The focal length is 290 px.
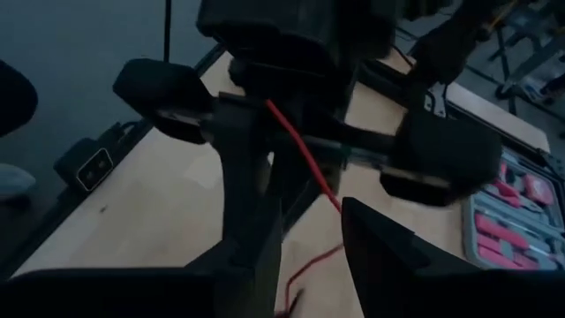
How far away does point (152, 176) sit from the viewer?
0.374 meters

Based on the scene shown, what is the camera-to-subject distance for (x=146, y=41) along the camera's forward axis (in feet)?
4.971

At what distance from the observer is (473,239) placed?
0.448m

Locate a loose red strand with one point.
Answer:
(309, 161)

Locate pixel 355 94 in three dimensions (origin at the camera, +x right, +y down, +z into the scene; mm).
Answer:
(141, -133, 576)

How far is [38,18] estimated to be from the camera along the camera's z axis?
4.569ft

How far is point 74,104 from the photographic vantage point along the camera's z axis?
122.2 cm

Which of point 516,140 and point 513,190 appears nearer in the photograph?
point 513,190

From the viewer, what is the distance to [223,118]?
5.50 inches

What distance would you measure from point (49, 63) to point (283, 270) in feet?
5.015

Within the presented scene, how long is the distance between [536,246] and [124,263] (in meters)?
0.632

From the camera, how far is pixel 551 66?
2.620 meters

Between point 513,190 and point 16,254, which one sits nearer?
point 16,254

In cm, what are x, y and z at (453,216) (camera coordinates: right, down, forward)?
(28.9, 9.7, 48.9)

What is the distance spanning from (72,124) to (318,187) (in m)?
1.378

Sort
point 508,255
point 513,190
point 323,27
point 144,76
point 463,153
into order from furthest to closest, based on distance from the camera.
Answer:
1. point 513,190
2. point 508,255
3. point 144,76
4. point 463,153
5. point 323,27

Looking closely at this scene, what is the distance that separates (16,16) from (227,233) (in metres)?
1.901

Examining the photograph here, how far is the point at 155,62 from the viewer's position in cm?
15.6
